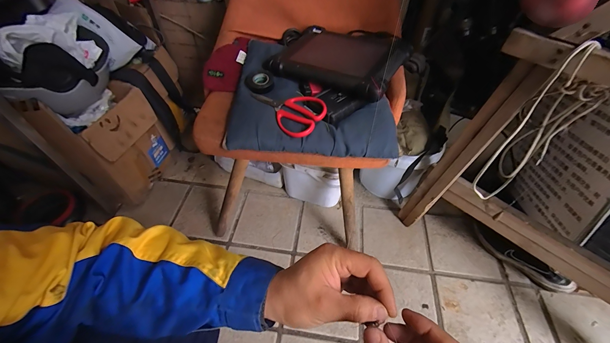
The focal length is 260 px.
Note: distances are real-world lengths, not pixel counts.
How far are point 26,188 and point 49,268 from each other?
1.000 m

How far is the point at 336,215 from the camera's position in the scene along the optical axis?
36.03 inches

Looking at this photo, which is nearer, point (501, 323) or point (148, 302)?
point (148, 302)

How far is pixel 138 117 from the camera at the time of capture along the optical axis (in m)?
0.818

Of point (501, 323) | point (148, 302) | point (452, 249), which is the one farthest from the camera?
point (452, 249)

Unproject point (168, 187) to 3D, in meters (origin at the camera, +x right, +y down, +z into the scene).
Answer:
(-0.522, 0.062, 1.008)

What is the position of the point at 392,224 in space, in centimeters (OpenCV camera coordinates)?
(30.1, 18.0, 90.5)

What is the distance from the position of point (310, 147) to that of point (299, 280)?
12.21 inches

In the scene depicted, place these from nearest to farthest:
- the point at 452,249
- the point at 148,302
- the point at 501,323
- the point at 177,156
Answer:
1. the point at 148,302
2. the point at 501,323
3. the point at 452,249
4. the point at 177,156

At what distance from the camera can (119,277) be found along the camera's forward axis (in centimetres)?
29.0

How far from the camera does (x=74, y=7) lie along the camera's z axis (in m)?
0.671

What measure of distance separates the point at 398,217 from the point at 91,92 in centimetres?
96.9

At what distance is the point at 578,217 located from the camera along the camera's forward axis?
646mm

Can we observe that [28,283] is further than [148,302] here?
No

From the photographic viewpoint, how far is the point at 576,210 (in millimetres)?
651

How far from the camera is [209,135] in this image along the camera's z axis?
0.566 meters

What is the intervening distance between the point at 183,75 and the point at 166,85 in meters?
0.082

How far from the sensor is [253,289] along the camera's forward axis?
284 mm

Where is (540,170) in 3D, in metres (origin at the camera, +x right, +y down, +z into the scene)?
(0.692, -0.002, 0.777)

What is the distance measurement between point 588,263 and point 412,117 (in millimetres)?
518

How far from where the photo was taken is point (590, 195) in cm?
61.7

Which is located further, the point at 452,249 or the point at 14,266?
the point at 452,249

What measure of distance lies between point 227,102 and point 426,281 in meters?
0.751
